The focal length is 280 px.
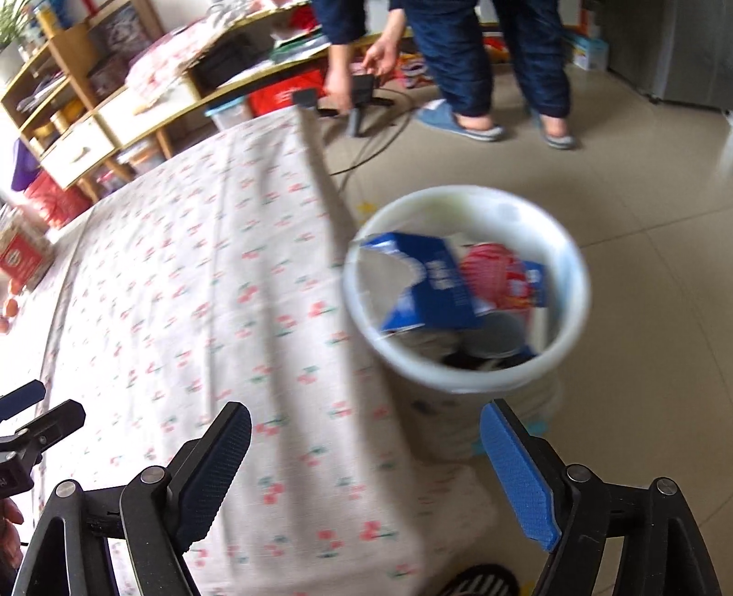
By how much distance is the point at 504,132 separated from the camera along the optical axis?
705 mm

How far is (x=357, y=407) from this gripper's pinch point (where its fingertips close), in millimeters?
82

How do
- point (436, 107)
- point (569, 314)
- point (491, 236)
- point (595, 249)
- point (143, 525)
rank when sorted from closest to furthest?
point (143, 525) → point (569, 314) → point (491, 236) → point (595, 249) → point (436, 107)

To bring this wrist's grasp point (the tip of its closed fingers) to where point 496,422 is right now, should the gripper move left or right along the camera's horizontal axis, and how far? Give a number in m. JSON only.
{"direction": "right", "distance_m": 0.043}

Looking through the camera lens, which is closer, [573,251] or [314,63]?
[573,251]

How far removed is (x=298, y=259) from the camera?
25.8 cm

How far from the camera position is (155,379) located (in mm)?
247

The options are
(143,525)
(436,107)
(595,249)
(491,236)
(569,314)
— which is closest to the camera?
(143,525)

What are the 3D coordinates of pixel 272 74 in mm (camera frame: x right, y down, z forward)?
(-306, -755, 798)

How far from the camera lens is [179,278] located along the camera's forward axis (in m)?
0.296

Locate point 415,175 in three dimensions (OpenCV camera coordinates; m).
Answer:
(0.112, -0.289, 0.655)

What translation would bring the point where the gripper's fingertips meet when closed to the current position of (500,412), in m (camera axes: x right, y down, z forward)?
(0.044, 0.000, -0.034)

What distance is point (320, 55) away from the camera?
738 mm

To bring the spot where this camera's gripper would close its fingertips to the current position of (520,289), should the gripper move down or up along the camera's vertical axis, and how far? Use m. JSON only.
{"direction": "up", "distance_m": 0.049}

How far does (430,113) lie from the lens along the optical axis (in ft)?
2.504

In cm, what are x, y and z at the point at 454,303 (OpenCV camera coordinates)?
(6.6, -0.1, 22.5)

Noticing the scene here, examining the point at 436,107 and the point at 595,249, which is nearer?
the point at 595,249

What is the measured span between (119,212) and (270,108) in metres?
0.723

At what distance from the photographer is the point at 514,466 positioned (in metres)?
0.077

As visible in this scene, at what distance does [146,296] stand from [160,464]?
19.2cm

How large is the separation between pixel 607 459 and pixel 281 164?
0.578 meters

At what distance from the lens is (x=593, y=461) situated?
313 mm

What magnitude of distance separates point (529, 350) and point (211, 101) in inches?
45.06

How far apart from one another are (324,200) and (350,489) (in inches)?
9.51

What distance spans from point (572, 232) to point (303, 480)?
23.75 inches

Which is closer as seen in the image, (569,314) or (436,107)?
(569,314)

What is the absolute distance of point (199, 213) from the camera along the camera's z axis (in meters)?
0.326
